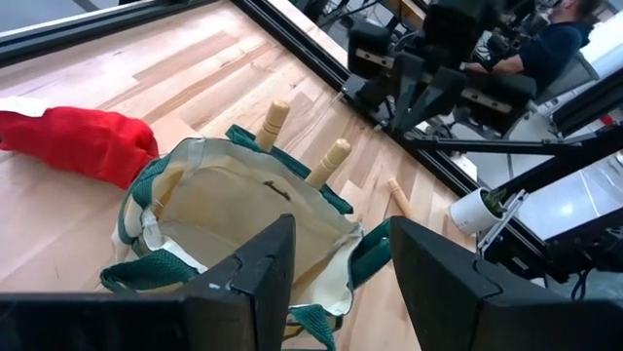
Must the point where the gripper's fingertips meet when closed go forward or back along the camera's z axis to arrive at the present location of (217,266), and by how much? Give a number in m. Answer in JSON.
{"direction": "back", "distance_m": 0.041}

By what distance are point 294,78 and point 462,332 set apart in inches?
25.06

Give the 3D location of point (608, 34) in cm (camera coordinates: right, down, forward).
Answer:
(305.1, -148.3, 323.6)

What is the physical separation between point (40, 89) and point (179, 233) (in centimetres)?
23.8

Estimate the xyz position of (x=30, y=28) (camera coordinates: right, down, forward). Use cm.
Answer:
(-35.1, -18.5, 38.8)

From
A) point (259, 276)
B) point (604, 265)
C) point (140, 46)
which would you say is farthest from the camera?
point (604, 265)

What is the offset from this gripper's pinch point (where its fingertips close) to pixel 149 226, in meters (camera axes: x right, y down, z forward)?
(-0.121, 0.013, 0.102)

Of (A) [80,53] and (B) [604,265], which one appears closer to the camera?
(A) [80,53]

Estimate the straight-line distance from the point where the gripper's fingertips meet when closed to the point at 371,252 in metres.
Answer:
0.172

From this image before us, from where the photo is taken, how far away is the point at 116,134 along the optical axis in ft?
1.033

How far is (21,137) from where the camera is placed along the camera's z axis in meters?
0.286

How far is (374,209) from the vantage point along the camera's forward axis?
55.9 centimetres

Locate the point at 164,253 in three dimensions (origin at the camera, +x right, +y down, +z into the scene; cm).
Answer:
(-9.4, 4.7, 19.9)

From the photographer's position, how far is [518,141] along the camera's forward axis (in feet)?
2.100

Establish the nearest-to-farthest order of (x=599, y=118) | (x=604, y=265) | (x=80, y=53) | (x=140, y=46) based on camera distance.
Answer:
(x=80, y=53), (x=140, y=46), (x=604, y=265), (x=599, y=118)

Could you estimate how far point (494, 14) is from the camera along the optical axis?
311 millimetres

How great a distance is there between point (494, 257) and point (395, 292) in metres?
0.476

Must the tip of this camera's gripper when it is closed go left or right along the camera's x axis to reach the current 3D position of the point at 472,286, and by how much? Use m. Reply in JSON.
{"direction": "right", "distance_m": 0.020}

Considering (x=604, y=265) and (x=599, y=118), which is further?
(x=599, y=118)

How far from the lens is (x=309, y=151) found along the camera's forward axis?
1.803ft

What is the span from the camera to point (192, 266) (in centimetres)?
20.7

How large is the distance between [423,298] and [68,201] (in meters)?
0.368

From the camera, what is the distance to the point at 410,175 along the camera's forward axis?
0.683 m

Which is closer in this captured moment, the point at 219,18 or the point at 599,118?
the point at 219,18

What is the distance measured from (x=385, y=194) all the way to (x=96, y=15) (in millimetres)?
545

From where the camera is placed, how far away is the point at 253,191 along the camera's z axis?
1.033 feet

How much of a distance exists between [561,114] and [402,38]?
15.026 ft
